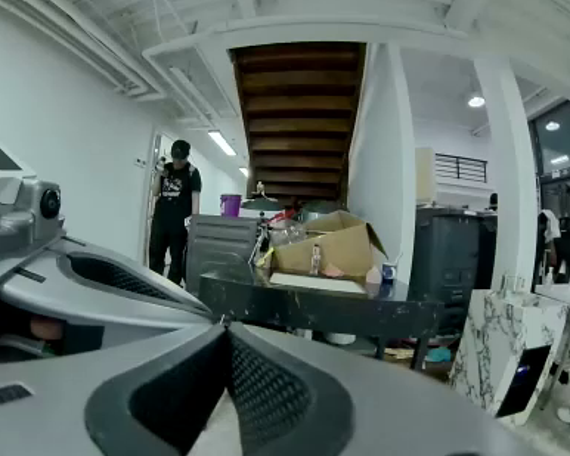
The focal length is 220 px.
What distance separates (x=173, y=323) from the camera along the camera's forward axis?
0.089 m

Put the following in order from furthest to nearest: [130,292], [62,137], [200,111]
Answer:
[200,111], [62,137], [130,292]

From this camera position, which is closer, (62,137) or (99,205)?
(62,137)

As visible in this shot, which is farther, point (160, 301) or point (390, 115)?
point (390, 115)

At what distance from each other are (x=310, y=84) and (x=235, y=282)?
81.75 inches

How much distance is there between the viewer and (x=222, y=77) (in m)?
1.998

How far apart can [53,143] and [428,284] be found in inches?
126.70

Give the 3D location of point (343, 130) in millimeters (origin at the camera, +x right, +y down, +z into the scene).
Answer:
(695, -1094, 2454)

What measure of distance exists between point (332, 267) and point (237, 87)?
1.960 metres

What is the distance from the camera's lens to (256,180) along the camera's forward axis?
320.2cm

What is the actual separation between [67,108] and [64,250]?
7.861 ft

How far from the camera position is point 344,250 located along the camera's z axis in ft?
4.325

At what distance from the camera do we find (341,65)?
1.904 m

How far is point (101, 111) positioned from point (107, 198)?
37.96 inches

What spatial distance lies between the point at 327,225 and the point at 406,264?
0.647 meters

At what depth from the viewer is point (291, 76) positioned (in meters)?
2.008

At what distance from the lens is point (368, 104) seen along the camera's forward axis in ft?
7.404

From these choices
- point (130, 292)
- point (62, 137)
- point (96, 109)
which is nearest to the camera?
point (130, 292)

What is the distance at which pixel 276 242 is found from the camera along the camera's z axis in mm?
1498

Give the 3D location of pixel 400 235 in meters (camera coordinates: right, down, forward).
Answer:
(0.803, 0.055, 1.526)

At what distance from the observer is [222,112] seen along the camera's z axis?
308.2cm

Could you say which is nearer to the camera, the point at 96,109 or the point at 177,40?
the point at 177,40

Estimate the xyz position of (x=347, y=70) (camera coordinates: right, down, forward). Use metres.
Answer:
(0.695, -1.553, 1.974)
